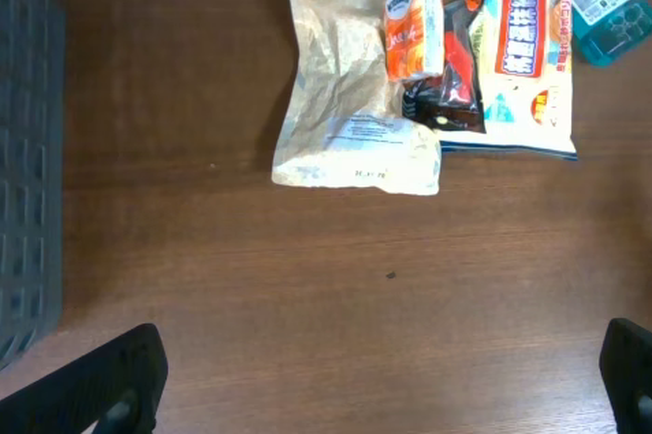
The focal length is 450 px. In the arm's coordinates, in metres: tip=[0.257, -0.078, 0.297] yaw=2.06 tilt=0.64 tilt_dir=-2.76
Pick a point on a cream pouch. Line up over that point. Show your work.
Cream pouch: at (351, 107)
Where the gripper would land: (356, 288)
Offset right in the image ≈ -0.009 m
Offset up in the image ≈ 0.156 m
Image right, in the arm's axes = (cos(yaw), sin(yaw)) = (cos(2.06), sin(2.06)) = (-0.470, 0.883)
Image up, in the arm's axes = (-sin(yaw), cos(yaw)) = (-0.883, -0.470)
Move = offset right × image right + offset up × image up = -0.009 × (-0.470, 0.883) + 0.156 × (-0.883, -0.470) = (-0.134, -0.081) m
Target = tip + move = (0.257, -0.078) + (-0.134, -0.081) = (0.123, -0.159) m
Distance to move = √((-0.134)² + (-0.081)²) = 0.157 m
Lined up to begin with (within 0.02 m)? 0.157 ≥ 0.02, so no
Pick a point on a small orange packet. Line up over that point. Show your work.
Small orange packet: at (416, 25)
Where the gripper would land: (356, 288)
Offset right in the image ≈ 0.043 m
Offset up in the image ≈ 0.216 m
Image right, in the arm's axes = (cos(yaw), sin(yaw)) = (cos(2.06), sin(2.06)) = (-0.470, 0.883)
Image up, in the arm's axes = (-sin(yaw), cos(yaw)) = (-0.883, -0.470)
Move = offset right × image right + offset up × image up = 0.043 × (-0.470, 0.883) + 0.216 × (-0.883, -0.470) = (-0.211, -0.064) m
Target = tip + move = (0.257, -0.078) + (-0.211, -0.064) = (0.046, -0.142) m
Distance to move = √((-0.211)² + (-0.064)²) = 0.220 m
Lined up to begin with (within 0.02 m)? 0.220 ≥ 0.02, so no
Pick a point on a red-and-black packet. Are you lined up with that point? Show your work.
Red-and-black packet: at (454, 73)
Where the gripper would land: (356, 288)
Offset right in the image ≈ 0.081 m
Offset up in the image ≈ 0.189 m
Image right, in the arm's axes = (cos(yaw), sin(yaw)) = (cos(2.06), sin(2.06)) = (-0.470, 0.883)
Image up, in the arm's axes = (-sin(yaw), cos(yaw)) = (-0.883, -0.470)
Move = offset right × image right + offset up × image up = 0.081 × (-0.470, 0.883) + 0.189 × (-0.883, -0.470) = (-0.205, -0.017) m
Target = tip + move = (0.257, -0.078) + (-0.205, -0.017) = (0.052, -0.095) m
Distance to move = √((-0.205)² + (-0.017)²) = 0.206 m
Lined up (within 0.02 m)? 0.206 ≥ 0.02, so no
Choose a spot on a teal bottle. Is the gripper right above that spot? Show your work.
Teal bottle: at (614, 22)
Where the gripper would land: (356, 288)
Offset right in the image ≈ 0.240 m
Offset up in the image ≈ 0.251 m
Image right, in the arm's axes = (cos(yaw), sin(yaw)) = (cos(2.06), sin(2.06)) = (-0.470, 0.883)
Image up, in the arm's axes = (-sin(yaw), cos(yaw)) = (-0.883, -0.470)
Move = offset right × image right + offset up × image up = 0.240 × (-0.470, 0.883) + 0.251 × (-0.883, -0.470) = (-0.334, 0.094) m
Target = tip + move = (0.257, -0.078) + (-0.334, 0.094) = (-0.077, 0.016) m
Distance to move = √((-0.334)² + 0.094²) = 0.347 m
Lined up (within 0.02 m)? 0.347 ≥ 0.02, so no
